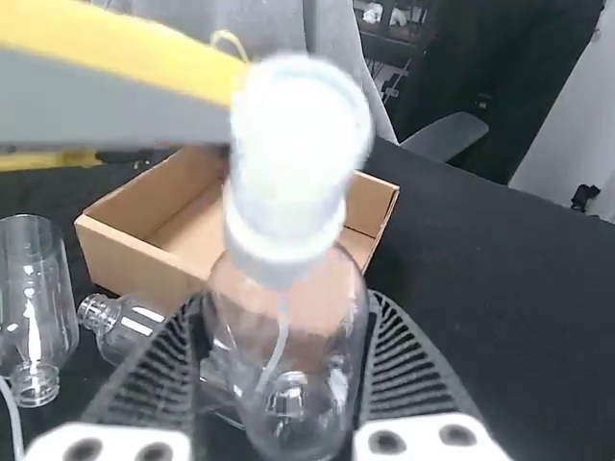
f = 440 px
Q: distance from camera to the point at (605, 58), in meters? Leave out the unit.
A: 1.06
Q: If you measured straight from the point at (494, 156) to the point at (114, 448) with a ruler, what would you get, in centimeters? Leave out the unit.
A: 132
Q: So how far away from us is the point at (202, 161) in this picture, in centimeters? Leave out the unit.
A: 34
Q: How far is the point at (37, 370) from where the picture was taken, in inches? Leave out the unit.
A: 8
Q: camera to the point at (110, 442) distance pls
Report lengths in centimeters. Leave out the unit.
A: 8
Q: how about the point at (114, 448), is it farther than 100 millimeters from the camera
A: Nope
